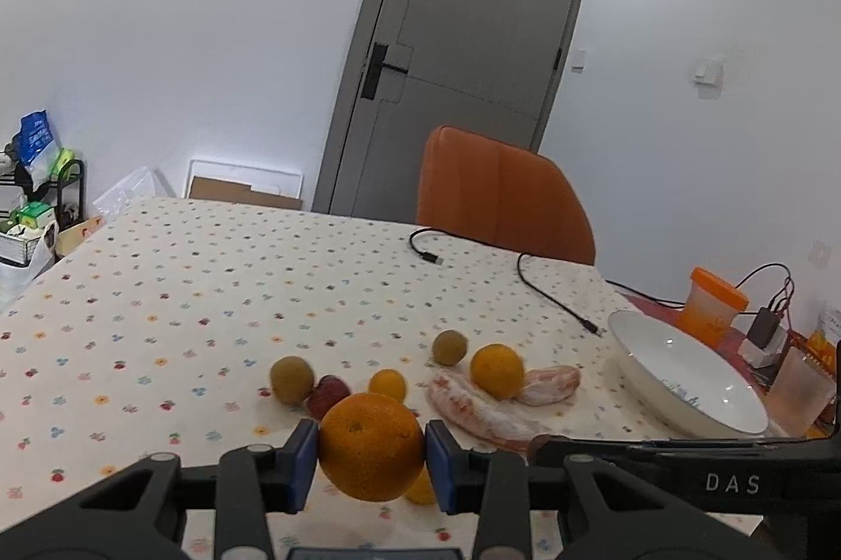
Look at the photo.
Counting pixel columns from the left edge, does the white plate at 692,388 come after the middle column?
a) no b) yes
b)
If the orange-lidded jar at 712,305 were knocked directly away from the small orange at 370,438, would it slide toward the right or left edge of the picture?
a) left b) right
b)
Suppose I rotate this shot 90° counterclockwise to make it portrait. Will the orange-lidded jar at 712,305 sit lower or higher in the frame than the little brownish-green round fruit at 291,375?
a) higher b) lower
a)
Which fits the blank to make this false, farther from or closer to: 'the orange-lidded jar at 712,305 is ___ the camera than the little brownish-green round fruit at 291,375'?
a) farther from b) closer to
b)
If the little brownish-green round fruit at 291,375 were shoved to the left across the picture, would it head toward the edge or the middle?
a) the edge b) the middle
a)
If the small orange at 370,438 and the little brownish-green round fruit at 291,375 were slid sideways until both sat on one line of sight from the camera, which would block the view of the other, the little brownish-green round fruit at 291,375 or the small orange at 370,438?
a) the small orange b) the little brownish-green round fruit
a)
